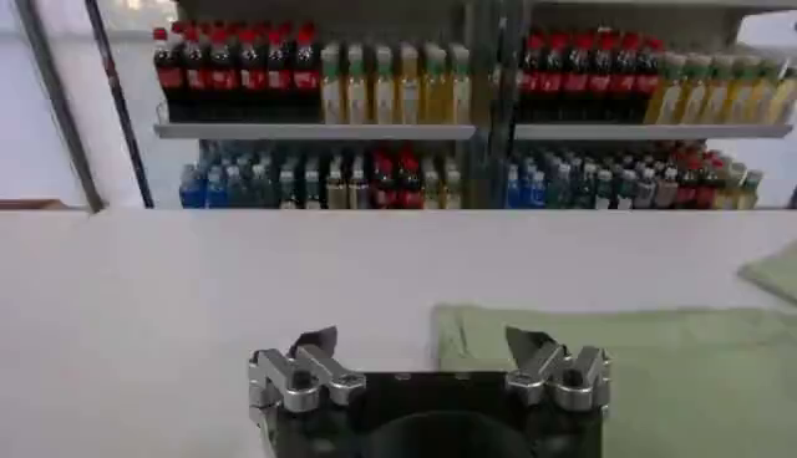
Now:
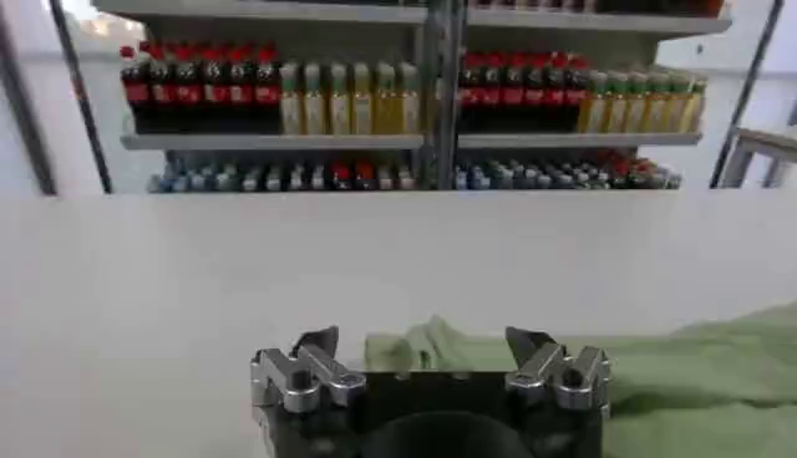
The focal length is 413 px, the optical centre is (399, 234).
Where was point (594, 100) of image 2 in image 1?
[668, 86]
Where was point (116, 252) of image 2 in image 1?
[152, 294]
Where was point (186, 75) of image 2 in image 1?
[221, 58]
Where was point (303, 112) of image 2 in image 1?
[344, 99]
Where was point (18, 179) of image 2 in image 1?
[55, 163]
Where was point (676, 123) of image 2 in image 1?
[763, 114]
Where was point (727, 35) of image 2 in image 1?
out of view
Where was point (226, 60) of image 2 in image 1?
[262, 42]
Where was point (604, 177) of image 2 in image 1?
[673, 173]
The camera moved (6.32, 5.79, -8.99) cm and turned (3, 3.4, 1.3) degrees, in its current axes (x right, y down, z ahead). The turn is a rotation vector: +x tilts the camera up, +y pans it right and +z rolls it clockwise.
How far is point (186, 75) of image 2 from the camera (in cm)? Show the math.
Match in image 1: (221, 58)
Lens distortion: small
Without the rotation = (221, 58) rotated by (-3, -3.4, -1.3) degrees = (191, 83)
Parallax in y = 83 - 75 = 8 px, too small to triangulate
Depth: about 115.0 cm
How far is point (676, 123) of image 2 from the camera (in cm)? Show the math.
Match in image 1: (763, 114)
Lens distortion: small
Without the rotation = (763, 114) rotated by (-3, -3.4, -1.3) degrees = (715, 135)
Parallax in x = 715 - 676 = 39 px
Pixels from centre = 715 - 399 = 316 px
Depth = (focal length * move right - pixels from centre * move ahead) / parallax = (413 * 6.32 - 316 * (-8.99)) / 39 = (2610.16 - (-2840.84)) / 39 = 5451 / 39 = 139.8 cm
